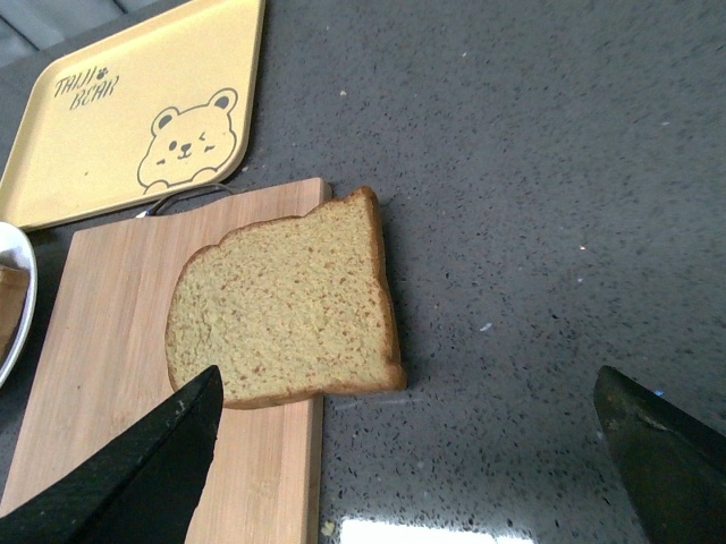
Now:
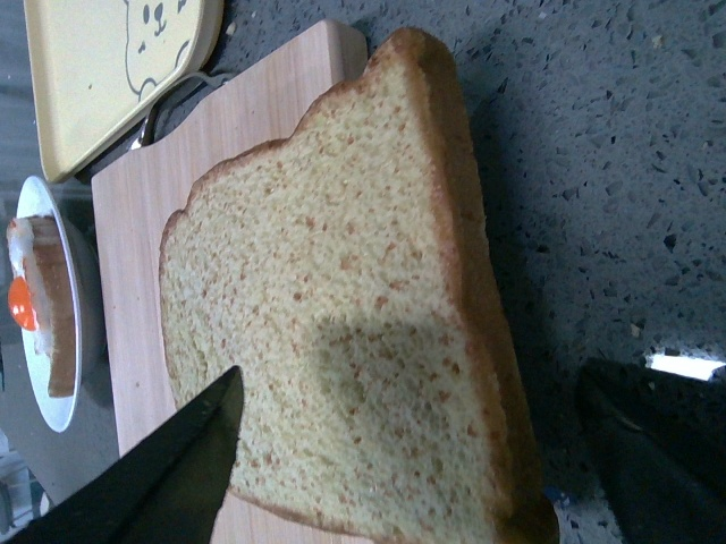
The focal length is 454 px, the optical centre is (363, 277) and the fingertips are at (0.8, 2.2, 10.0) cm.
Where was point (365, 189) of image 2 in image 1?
[342, 237]
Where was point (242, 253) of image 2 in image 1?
[262, 263]
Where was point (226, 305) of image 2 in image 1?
[241, 291]
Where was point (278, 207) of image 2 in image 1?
[292, 243]
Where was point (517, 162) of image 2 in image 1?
[395, 246]
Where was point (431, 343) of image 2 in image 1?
[364, 294]
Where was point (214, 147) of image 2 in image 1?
[229, 222]
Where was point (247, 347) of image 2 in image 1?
[254, 311]
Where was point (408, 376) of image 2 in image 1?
[352, 308]
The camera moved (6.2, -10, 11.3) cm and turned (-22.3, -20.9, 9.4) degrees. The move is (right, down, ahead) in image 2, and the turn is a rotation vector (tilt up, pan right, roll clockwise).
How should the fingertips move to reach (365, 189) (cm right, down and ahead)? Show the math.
Match in image 1: (342, 237)
Lens distortion: small
Without the rotation = (342, 237) rotated by (22.3, 20.9, -9.4) degrees = (498, 23)
Shift in y = 23 - 189 = -166 px
Pixels from centre = 23 - 277 = -254 px
Depth = (focal length × move down - pixels from centre × move ahead) / shift = (454 × (-10) - (-254) × 11.3) / (-166) = (-4540 - (-2870.2)) / (-166) = -1669.8 / (-166) = 10.1 cm
Right of the camera = (x - centre x) × depth / focal length = (365 - 363) × 10.1 / 454 = 0.0 cm
Down from the camera = (y - centre y) × depth / focal length = (189 - 277) × 10.1 / 454 = -2.0 cm
From the fingertips = (right, down, depth) - fingertips = (0.0, -2.0, 10.1) - (0.8, 2.2, 10.0) = (-0.8, -4.2, 0.1) cm
Would closing now pinch that exact spot? no
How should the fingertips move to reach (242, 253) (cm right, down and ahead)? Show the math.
Match in image 1: (262, 263)
Lens distortion: small
Without the rotation = (262, 263) rotated by (22.3, 20.9, -9.4) degrees = (413, 79)
Shift in y = 79 - 253 = -174 px
Pixels from centre = 79 - 277 = -198 px
Depth = (focal length × move down - pixels from centre × move ahead) / shift = (454 × (-10) - (-198) × 11.3) / (-174) = (-4540 - (-2237.4)) / (-174) = -2302.6 / (-174) = 13.2 cm
Right of the camera = (x - centre x) × depth / focal length = (242 - 363) × 13.2 / 454 = -3.5 cm
Down from the camera = (y - centre y) × depth / focal length = (253 - 277) × 13.2 / 454 = -0.7 cm
From the fingertips = (right, down, depth) - fingertips = (-3.5, -0.7, 13.2) - (0.8, 2.2, 10.0) = (-4.3, -2.9, 3.2) cm
Would closing now pinch that exact spot? no
